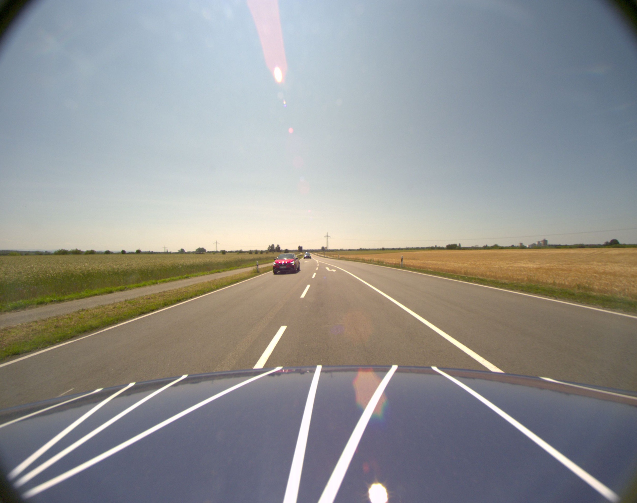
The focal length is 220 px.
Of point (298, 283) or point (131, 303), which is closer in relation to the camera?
point (131, 303)

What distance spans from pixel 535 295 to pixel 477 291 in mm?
1529

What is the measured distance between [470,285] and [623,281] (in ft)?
37.6

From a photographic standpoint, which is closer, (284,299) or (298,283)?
(284,299)

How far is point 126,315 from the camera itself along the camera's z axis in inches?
260

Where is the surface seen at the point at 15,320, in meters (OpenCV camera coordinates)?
(-9.34, 2.04, 6.86)

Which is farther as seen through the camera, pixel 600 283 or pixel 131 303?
pixel 600 283

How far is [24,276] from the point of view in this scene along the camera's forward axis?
1058 centimetres

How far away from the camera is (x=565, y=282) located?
13.4 metres

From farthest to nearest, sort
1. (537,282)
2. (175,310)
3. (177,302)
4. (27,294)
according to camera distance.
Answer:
1. (537,282)
2. (27,294)
3. (177,302)
4. (175,310)

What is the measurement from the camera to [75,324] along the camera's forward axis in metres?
5.93

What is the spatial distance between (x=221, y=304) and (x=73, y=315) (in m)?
4.52

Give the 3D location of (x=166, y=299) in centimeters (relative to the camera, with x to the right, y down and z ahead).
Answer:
(-604, 178, 878)

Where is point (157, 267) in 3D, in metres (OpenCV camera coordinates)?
(-11.87, 1.00, 16.35)

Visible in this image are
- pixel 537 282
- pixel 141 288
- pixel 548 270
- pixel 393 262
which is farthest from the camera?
pixel 393 262

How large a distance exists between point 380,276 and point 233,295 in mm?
8546

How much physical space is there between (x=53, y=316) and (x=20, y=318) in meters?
0.91

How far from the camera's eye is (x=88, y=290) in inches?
449

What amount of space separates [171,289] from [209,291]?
3.44 m

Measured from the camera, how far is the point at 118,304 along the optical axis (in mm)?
8722

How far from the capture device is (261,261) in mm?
41321

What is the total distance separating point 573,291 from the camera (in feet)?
39.8

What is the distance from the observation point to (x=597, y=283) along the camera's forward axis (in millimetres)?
12702
